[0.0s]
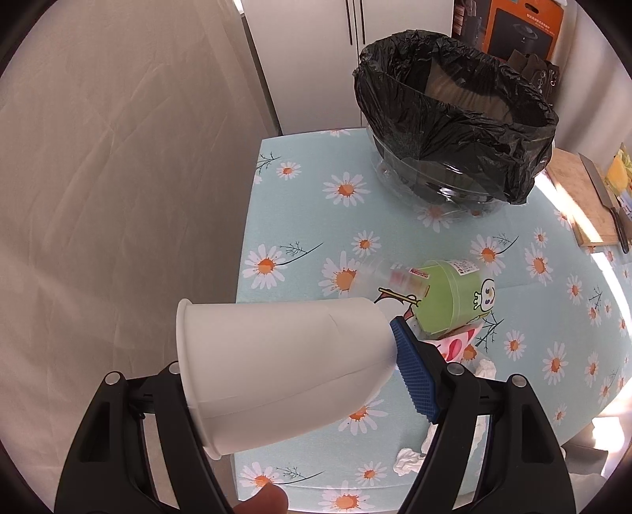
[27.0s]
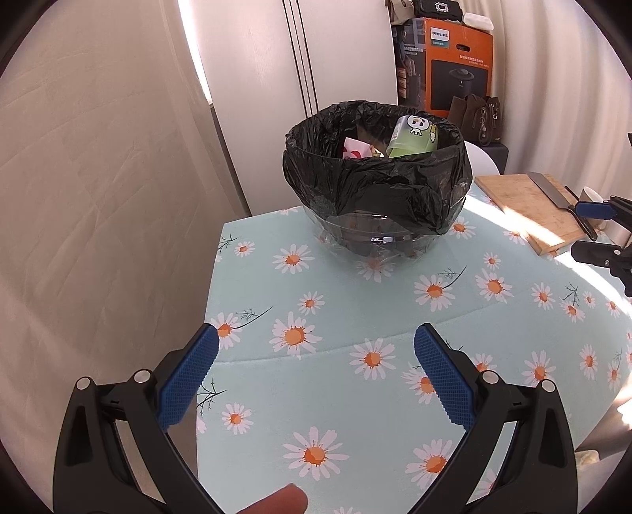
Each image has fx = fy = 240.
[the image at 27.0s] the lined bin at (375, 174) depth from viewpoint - 20.7 centimeters
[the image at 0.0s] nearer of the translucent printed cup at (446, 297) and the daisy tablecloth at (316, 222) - The translucent printed cup
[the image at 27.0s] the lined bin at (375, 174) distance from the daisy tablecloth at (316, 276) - 19.6 centimeters
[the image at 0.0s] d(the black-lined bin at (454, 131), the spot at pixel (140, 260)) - 47.8 centimeters
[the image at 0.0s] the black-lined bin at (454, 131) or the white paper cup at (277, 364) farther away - The black-lined bin
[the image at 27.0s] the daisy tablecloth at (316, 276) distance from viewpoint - 36.3 centimeters
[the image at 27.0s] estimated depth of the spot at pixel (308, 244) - 41.4 centimeters
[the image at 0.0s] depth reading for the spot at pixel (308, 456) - 21.2 centimeters
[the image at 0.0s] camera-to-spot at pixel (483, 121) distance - 13.0 centimeters
